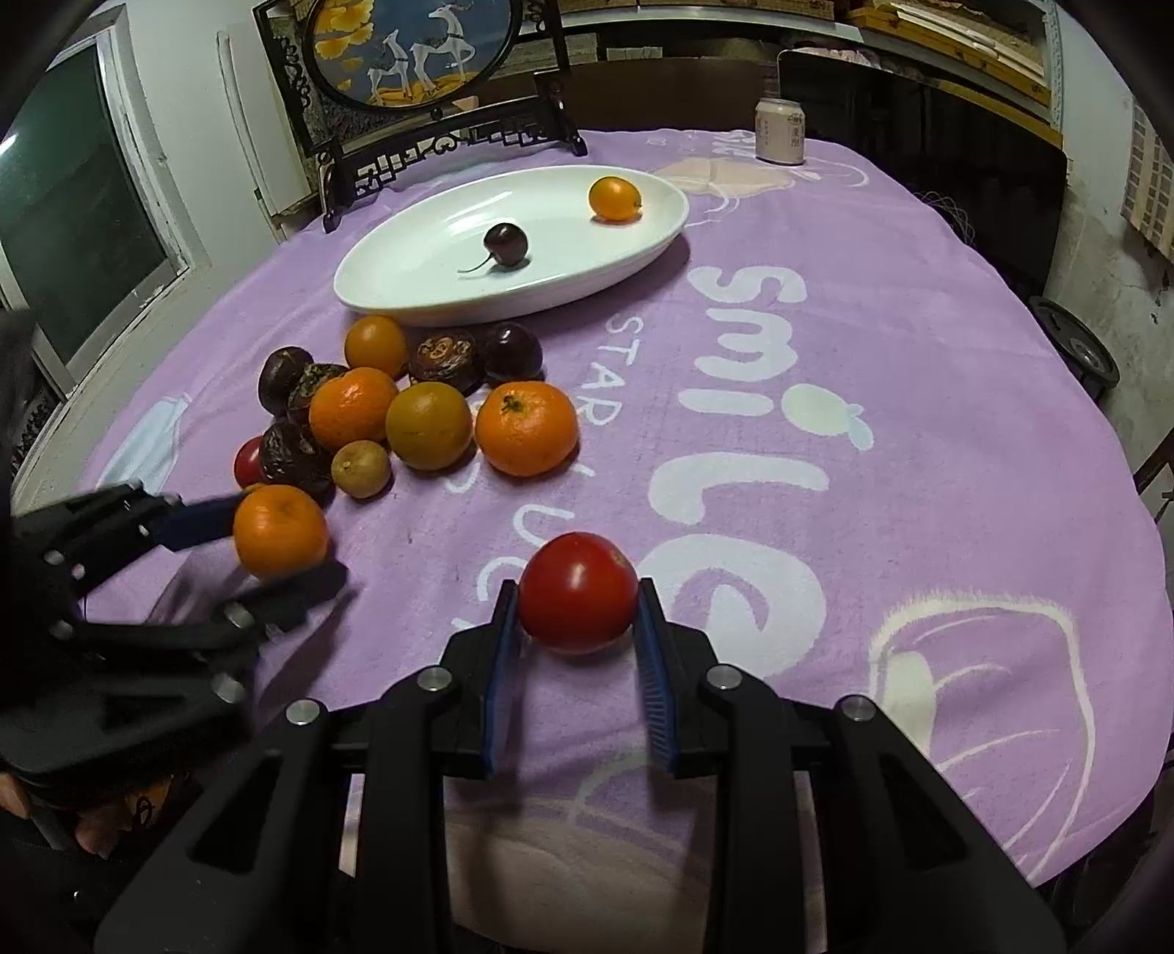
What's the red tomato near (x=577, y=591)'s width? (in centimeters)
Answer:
Just about 2.9 centimeters.
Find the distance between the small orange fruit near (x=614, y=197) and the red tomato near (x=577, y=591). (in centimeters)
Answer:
About 29.7 centimeters.
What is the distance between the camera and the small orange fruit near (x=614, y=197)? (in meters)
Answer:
0.285 meters from the camera.
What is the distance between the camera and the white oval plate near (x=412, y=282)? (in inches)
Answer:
It's 11.5 inches away.
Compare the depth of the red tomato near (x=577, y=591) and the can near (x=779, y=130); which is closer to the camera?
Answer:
Going with the red tomato.
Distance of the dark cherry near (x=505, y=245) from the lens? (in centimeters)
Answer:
Depth: 26.2 centimeters.
